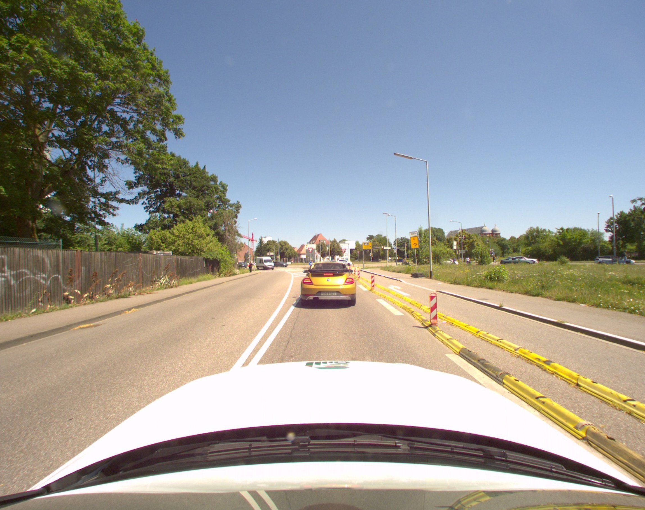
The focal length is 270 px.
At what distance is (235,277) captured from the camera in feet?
89.7

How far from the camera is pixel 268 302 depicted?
10021 mm

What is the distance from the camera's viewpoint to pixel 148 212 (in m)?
36.5

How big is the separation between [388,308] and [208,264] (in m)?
21.0

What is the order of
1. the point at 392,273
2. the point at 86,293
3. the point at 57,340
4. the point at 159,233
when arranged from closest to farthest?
1. the point at 57,340
2. the point at 86,293
3. the point at 392,273
4. the point at 159,233

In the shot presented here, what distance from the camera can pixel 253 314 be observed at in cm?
781

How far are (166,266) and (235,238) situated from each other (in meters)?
21.3

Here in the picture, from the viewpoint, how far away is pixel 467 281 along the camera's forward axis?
14746mm

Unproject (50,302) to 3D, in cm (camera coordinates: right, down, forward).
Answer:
(-925, 160, 926)

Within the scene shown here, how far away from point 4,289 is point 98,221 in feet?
45.1

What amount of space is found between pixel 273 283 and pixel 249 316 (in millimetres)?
11702

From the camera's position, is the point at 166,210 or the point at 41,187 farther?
the point at 166,210

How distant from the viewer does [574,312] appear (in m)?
6.86

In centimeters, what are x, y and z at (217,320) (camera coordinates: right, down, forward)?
(-282, 174, 728)

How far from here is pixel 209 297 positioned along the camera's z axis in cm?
1238

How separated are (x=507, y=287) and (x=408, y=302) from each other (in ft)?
17.3

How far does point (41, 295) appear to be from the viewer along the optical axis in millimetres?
8917

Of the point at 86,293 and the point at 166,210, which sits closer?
the point at 86,293

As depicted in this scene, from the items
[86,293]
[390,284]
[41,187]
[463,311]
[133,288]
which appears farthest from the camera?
[41,187]

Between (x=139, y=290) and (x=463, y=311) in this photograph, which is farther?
(x=139, y=290)

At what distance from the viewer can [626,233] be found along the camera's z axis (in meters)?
53.4

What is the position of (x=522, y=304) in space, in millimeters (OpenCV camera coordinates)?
(6041, 1479, 8151)

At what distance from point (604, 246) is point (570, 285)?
73.4 metres
